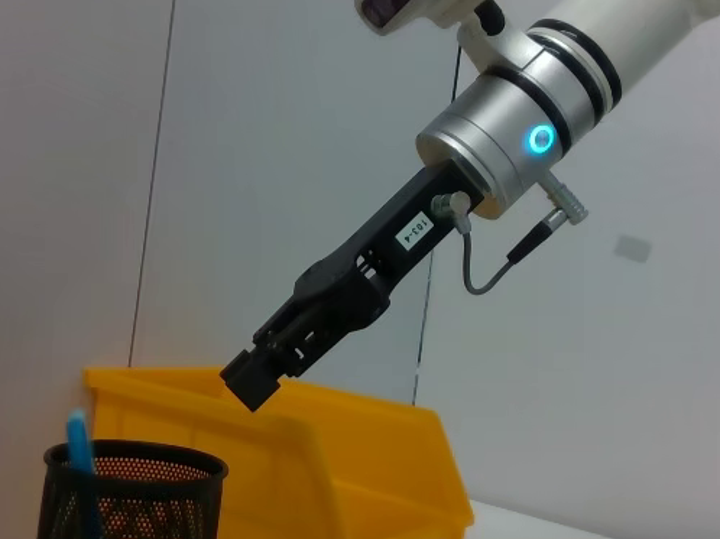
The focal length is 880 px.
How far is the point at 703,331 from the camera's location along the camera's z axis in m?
0.795

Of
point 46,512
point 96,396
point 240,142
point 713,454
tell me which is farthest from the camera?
point 713,454

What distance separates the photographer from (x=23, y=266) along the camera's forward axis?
1.668 ft

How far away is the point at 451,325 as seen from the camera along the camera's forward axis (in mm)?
905

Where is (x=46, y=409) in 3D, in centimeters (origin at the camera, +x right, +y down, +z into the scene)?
(-19.2, 8.6, 53.2)

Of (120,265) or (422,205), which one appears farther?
(120,265)

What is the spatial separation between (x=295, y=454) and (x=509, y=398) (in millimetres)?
448

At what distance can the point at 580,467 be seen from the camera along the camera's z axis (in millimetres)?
834

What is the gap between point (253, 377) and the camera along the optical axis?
42.8cm

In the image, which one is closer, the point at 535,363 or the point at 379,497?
the point at 379,497

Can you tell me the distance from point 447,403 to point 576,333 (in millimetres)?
149

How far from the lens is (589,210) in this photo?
2.788 feet

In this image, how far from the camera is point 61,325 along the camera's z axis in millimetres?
535

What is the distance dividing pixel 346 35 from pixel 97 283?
32.7cm

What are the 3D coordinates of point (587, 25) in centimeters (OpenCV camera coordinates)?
(11.1, -12.0, 44.5)

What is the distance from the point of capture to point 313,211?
74.2cm

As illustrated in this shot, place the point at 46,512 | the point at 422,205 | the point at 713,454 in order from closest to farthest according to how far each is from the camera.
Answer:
the point at 46,512, the point at 422,205, the point at 713,454

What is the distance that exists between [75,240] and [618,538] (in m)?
0.557

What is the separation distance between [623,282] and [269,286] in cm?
34.0

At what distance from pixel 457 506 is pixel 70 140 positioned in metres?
0.328

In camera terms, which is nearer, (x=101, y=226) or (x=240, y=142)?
(x=101, y=226)

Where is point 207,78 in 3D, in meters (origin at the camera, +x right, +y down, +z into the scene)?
(-0.107, -0.135, 0.620)

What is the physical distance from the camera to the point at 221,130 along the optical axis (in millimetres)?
638
